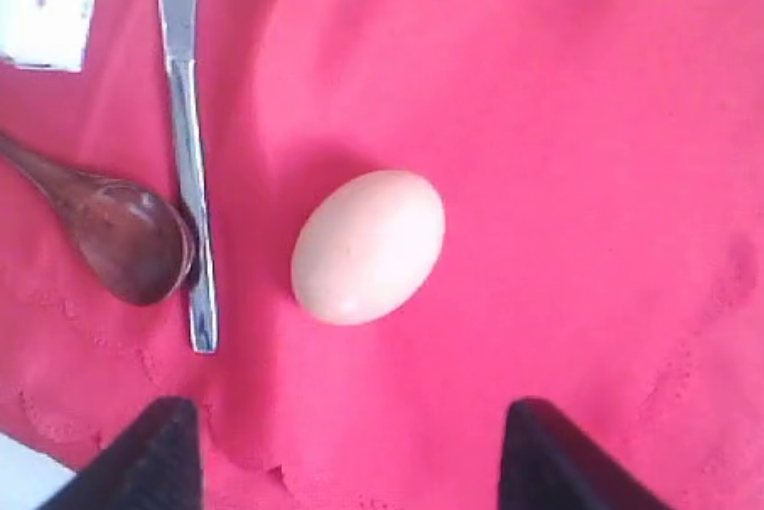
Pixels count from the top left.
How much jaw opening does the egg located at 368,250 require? 5.7cm
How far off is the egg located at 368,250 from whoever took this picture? 25.5cm
